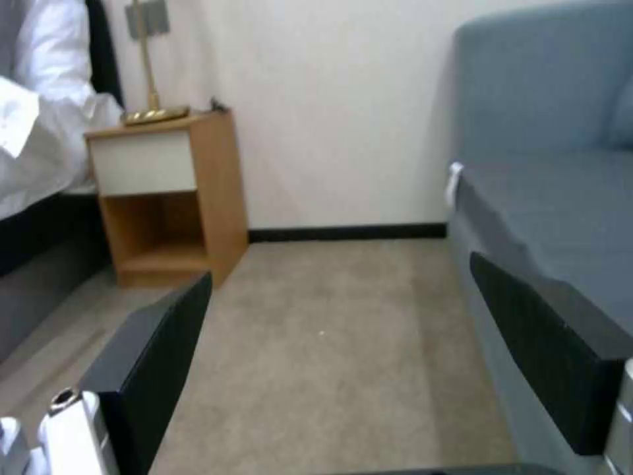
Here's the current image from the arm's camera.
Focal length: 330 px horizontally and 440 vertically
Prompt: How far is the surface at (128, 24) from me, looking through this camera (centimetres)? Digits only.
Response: 126.5

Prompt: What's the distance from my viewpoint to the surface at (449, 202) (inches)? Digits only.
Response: 34.1

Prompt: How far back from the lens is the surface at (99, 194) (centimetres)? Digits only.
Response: 110.1

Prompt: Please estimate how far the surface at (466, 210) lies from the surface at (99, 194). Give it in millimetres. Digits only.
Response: 1143

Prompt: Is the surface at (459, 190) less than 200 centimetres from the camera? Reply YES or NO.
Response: YES

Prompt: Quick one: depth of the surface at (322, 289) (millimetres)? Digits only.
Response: 1067

